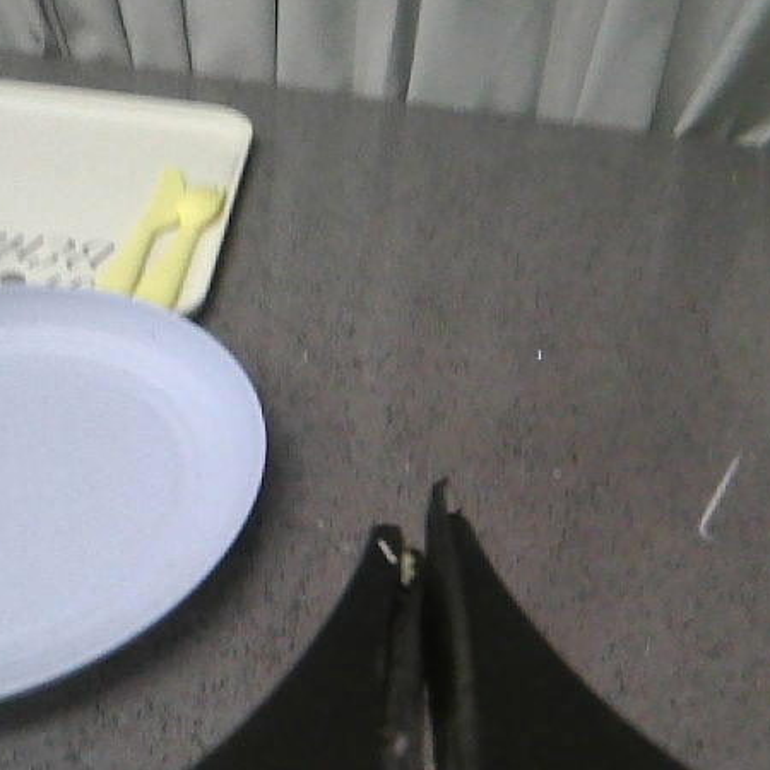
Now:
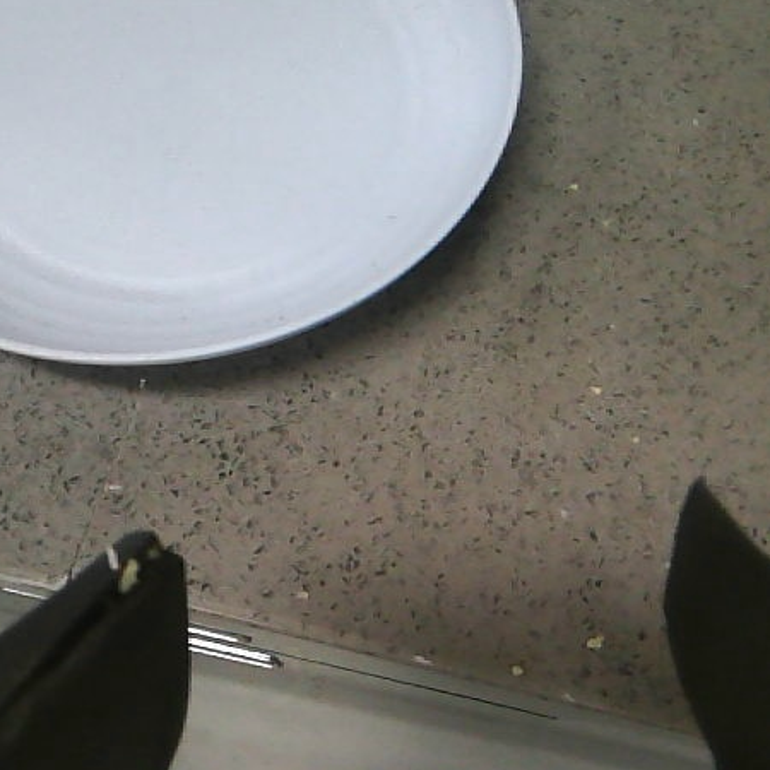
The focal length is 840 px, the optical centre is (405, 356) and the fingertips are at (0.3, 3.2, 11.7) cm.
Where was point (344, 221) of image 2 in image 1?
[132, 571]
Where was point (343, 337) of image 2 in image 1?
[131, 669]
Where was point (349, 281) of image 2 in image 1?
[134, 618]
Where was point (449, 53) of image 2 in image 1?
[216, 437]
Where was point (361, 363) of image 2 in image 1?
[147, 688]
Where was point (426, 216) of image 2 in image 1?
[198, 558]
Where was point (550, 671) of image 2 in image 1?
out of view
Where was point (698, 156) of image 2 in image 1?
[412, 490]
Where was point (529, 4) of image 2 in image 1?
[279, 397]
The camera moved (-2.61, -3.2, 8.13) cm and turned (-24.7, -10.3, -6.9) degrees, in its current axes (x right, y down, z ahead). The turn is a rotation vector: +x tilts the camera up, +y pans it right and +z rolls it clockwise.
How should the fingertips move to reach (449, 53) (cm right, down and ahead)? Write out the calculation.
Same point in image 1: (216, 437)
Lens distortion: small
With the camera's turn undone = (216, 437) rotated by (24.7, 10.3, 6.9) degrees = (380, 51)
Parallax in x = 380 - 449 = -69 px
Pixels from centre = 380 - 405 = -25 px
Depth = (focal length * move right - pixels from centre * move ahead) / parallax = (840 * (-2.61) - (-25) * 8.13) / (-69) = (-2192.4 - (-203.25)) / (-69) = -1989.15 / (-69) = 28.8 cm
Right of the camera = (x - centre x) * depth / focal length = (449 - 405) * 28.8 / 840 = 1.5 cm
Down from the camera = (y - centre y) * depth / focal length = (53 - 356) * 28.8 / 840 = -10.4 cm
Offset = (right, down, depth) - fingertips = (1.5, -10.4, 28.8) - (0.3, 3.2, 11.7) = (1.2, -13.6, 17.1) cm
Would closing now pinch that exact spot? no
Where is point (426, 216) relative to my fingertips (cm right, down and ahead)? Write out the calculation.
Same point in image 1: (198, 558)
Lens distortion: small
With the camera's turn undone = (198, 558) rotated by (24.7, 10.3, 6.9) degrees = (355, 173)
Parallax in x = 355 - 426 = -71 px
Pixels from centre = 355 - 405 = -50 px
Depth = (focal length * move right - pixels from centre * move ahead) / parallax = (840 * (-2.61) - (-50) * 8.13) / (-71) = (-2192.4 - (-406.5)) / (-71) = -1785.9 / (-71) = 25.2 cm
Right of the camera = (x - centre x) * depth / focal length = (426 - 405) * 25.2 / 840 = 0.6 cm
Down from the camera = (y - centre y) * depth / focal length = (216 - 356) * 25.2 / 840 = -4.2 cm
Offset = (right, down, depth) - fingertips = (0.6, -4.2, 25.2) - (0.3, 3.2, 11.7) = (0.3, -7.4, 13.5) cm
Would closing now pinch that exact spot? no
